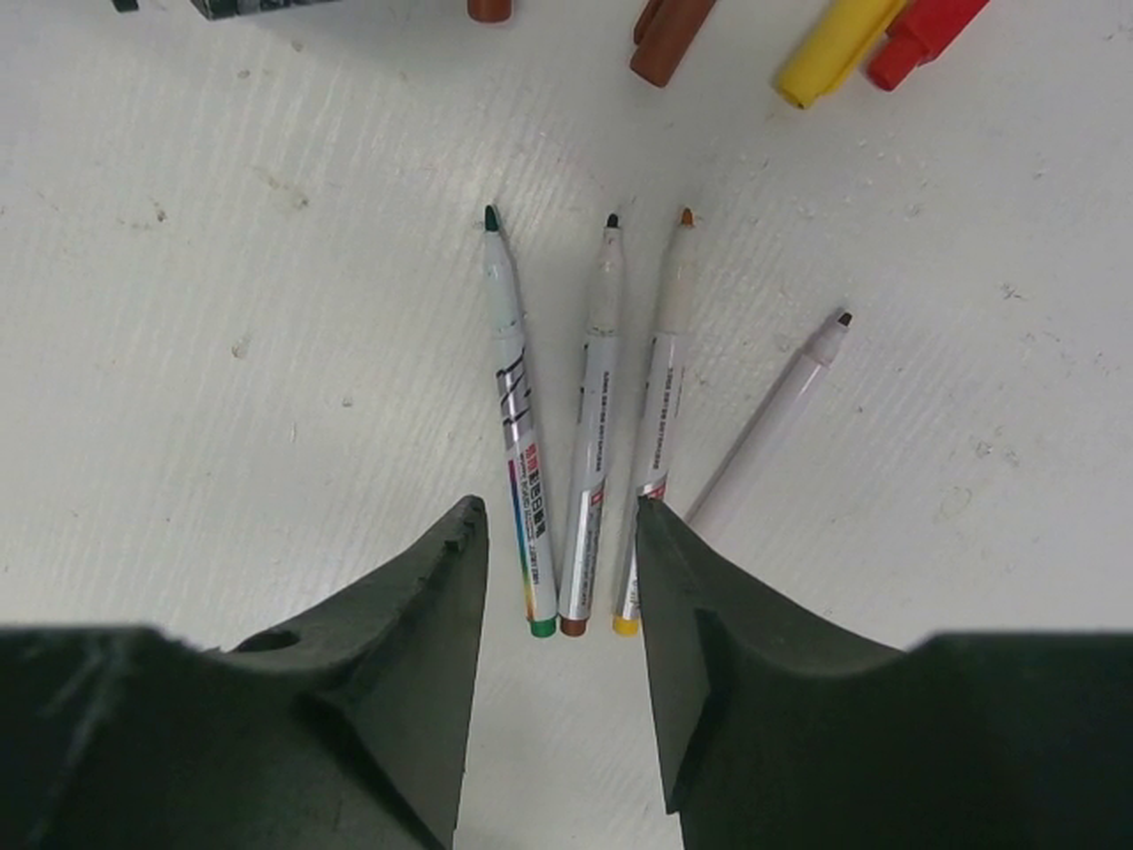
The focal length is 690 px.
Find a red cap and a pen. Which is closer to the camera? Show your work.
Red cap: pixel (910, 39), depth ≈ 16.4 cm
Pen: pixel (592, 443), depth ≈ 20.6 cm
Compare the depths: 16.4 < 20.6
Closer: red cap
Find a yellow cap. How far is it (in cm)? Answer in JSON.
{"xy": [852, 27], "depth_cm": 16.3}
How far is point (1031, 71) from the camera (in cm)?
17.3
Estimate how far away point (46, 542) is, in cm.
23.5
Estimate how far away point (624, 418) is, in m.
0.208
